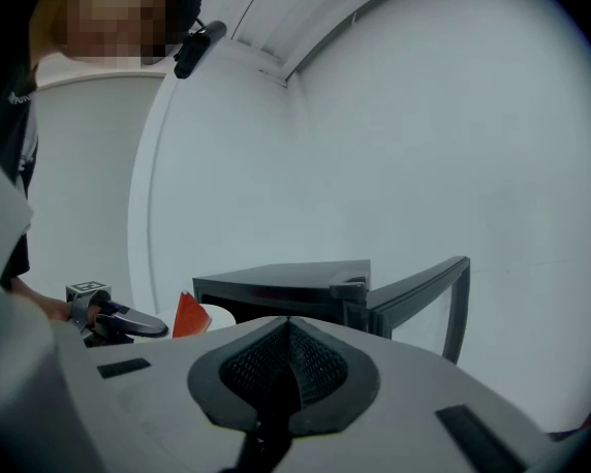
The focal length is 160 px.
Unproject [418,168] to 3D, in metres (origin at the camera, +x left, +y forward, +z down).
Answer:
(-0.543, 0.560, -0.301)

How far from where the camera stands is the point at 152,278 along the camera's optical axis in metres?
0.532

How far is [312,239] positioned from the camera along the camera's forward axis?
102.5cm

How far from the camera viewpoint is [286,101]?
1.153 meters

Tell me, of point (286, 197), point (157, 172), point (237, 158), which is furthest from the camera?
point (286, 197)

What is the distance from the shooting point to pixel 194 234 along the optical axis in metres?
0.673

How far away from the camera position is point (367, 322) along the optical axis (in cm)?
12.2

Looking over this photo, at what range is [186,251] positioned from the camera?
0.643 m

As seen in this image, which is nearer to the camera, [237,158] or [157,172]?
[157,172]

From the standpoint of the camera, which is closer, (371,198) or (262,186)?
(371,198)

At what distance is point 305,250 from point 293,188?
0.431 meters

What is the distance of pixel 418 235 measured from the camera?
584mm

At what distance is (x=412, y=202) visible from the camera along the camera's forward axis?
0.599 metres

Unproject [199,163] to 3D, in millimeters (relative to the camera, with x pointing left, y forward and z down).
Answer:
(509, 718, -397)

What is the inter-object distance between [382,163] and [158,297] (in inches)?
48.82

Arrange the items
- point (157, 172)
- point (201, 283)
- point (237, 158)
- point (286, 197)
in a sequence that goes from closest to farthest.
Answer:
point (201, 283) → point (157, 172) → point (237, 158) → point (286, 197)

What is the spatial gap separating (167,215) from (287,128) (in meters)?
1.054

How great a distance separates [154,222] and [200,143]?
50.5 cm

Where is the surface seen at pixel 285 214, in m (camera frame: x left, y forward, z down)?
(0.062, 0.986, -0.142)

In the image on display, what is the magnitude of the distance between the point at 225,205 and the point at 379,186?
796 mm

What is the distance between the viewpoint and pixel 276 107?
1073 mm

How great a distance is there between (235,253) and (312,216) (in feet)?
1.781
